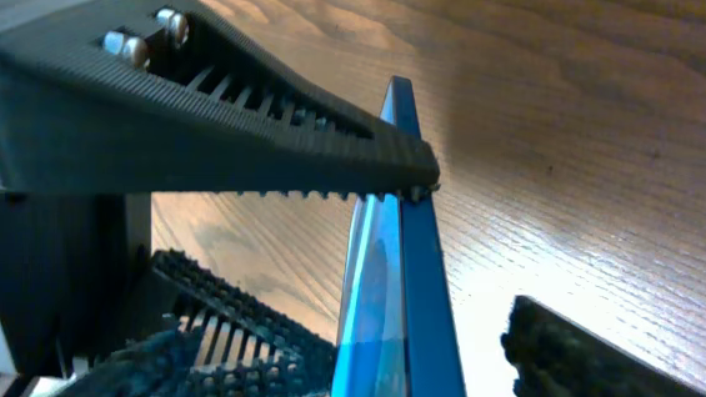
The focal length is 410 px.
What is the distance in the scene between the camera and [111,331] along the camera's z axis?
4.77 inches

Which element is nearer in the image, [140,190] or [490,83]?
[140,190]

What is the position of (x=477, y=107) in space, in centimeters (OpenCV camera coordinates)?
(6.4, -4.7, 21.2)

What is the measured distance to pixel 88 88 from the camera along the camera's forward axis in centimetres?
5.0

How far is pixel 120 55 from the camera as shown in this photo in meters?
0.061

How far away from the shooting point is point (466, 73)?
21.6 cm

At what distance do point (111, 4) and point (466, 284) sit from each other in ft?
0.639

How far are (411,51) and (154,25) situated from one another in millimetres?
188

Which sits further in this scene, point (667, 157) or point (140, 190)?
point (667, 157)

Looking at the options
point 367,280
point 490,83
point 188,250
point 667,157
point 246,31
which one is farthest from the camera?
point 188,250

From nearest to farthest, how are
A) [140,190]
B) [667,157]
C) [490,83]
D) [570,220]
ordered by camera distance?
[140,190]
[667,157]
[570,220]
[490,83]

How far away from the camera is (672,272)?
0.159 m

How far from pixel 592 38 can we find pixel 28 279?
0.212 metres

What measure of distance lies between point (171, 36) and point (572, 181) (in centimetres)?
17.0

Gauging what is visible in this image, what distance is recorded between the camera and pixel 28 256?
0.073 meters

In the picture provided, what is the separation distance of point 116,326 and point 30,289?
0.177 feet

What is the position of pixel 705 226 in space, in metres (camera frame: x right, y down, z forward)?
(0.128, 0.010, 0.153)

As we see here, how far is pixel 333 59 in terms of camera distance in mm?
283

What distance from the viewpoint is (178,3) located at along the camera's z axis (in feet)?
0.282

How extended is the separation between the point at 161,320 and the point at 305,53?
23.0 cm

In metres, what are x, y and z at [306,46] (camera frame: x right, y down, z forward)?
(-0.035, -0.114, 0.302)

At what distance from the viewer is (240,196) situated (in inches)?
14.22

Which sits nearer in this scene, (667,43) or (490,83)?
(667,43)
